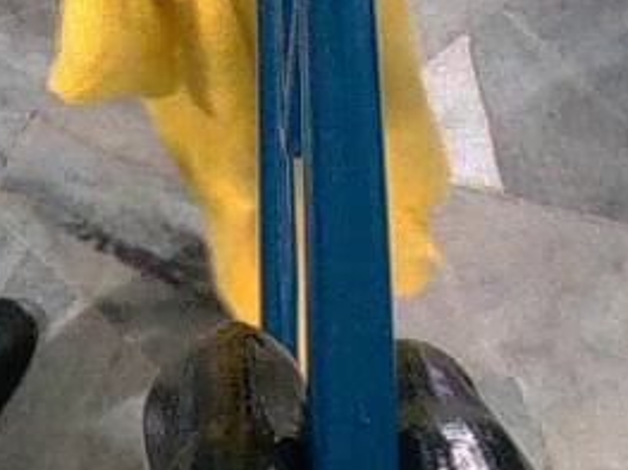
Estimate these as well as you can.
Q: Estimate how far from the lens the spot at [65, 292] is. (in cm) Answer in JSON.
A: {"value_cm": 85.6}
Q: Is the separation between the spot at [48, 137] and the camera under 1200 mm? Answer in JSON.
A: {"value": true}
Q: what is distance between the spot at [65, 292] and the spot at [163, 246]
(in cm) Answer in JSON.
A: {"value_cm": 9.6}
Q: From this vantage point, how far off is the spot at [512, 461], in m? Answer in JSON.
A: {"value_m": 0.069}
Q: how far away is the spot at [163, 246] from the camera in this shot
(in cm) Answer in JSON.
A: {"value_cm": 87.5}
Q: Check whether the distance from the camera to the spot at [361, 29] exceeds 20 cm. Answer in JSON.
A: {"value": false}
